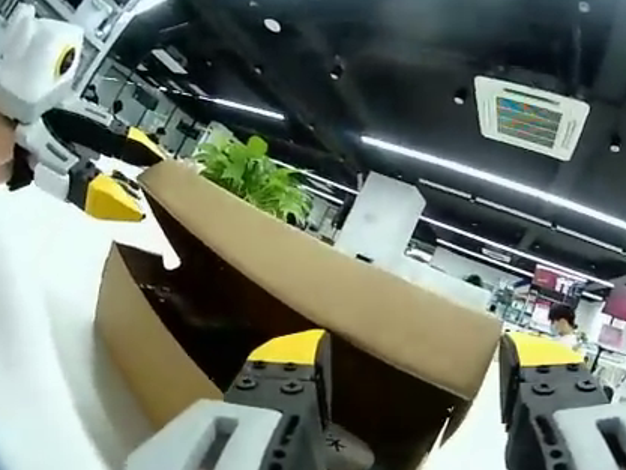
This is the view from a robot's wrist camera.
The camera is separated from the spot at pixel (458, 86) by 241.6 centimeters.
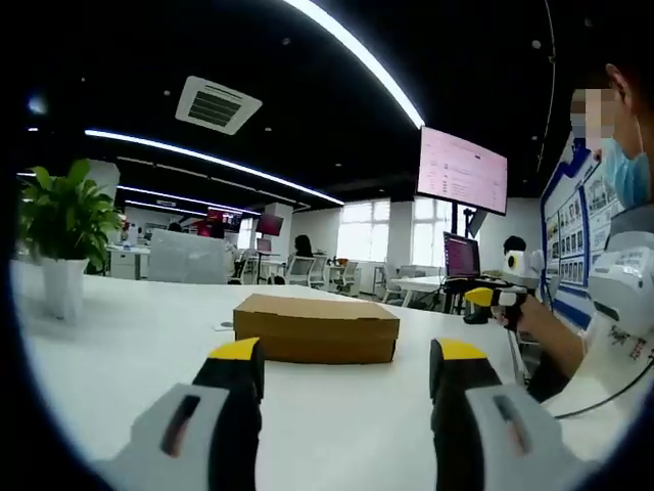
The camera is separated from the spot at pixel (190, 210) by 490.0 centimeters.
